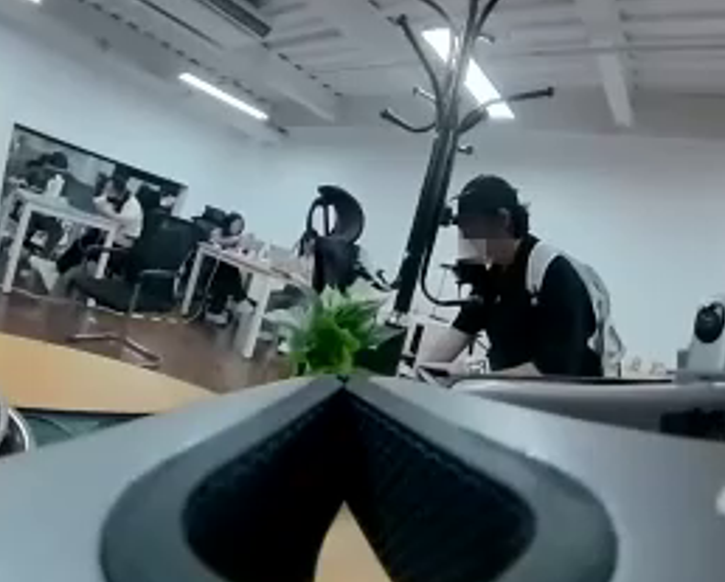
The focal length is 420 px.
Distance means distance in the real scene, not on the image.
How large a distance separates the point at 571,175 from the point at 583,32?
124.5 centimetres

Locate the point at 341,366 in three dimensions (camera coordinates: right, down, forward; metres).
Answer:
(-0.026, 0.095, 0.542)

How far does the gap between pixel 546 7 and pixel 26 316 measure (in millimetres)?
4257

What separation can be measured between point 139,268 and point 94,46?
10.283ft

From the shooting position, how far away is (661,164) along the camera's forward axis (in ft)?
9.89

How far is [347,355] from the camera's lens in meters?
0.54

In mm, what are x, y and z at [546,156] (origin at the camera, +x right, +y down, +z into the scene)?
(1665, -1131, 3507)

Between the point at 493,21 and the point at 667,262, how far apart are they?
7.682 feet

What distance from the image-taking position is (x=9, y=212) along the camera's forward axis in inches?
129.31

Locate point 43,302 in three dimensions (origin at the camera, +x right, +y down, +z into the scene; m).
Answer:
(-2.510, 0.224, 2.933)

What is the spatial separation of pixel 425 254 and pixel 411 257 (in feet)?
0.10

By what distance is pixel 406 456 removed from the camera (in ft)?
0.31

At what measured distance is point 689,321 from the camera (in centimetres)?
295.4

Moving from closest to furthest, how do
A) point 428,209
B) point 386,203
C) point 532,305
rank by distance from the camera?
point 428,209 → point 532,305 → point 386,203

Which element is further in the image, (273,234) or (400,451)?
(273,234)

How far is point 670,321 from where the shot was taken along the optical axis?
3.03 meters

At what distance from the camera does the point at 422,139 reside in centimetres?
411.5

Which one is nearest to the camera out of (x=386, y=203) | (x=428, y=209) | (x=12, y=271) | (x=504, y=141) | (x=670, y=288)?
(x=428, y=209)

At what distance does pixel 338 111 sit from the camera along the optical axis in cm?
452.5

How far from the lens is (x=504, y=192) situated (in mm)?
1220

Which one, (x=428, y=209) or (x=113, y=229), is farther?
(x=113, y=229)

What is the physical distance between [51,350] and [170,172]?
4.20 metres

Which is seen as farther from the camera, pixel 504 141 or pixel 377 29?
pixel 504 141
